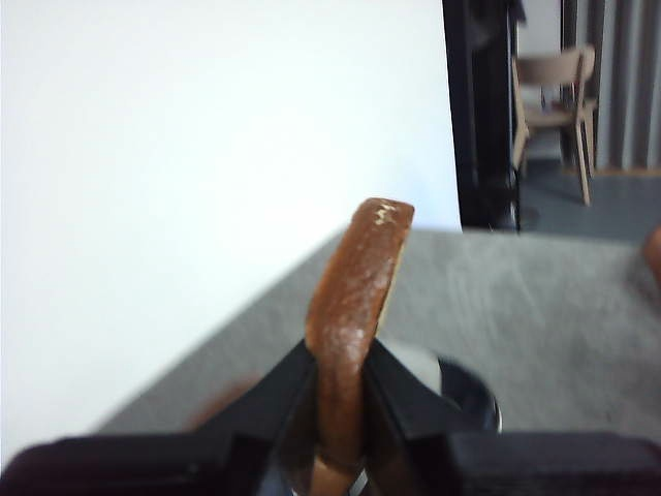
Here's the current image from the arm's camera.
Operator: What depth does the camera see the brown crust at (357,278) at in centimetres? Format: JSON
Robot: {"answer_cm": 10.9}
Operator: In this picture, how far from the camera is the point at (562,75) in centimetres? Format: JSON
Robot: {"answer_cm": 268.1}
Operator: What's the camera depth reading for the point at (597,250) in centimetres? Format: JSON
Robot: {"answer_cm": 75.4}
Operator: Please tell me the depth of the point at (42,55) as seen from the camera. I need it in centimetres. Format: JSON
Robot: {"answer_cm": 50.4}
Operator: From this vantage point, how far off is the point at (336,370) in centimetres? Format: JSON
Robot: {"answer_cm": 10.4}
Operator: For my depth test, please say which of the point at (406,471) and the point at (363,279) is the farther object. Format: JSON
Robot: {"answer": "point at (363,279)"}
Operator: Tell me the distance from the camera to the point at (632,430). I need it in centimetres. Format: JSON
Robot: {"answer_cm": 45.1}
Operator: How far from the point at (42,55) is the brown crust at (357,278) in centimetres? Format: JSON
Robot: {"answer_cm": 55.3}
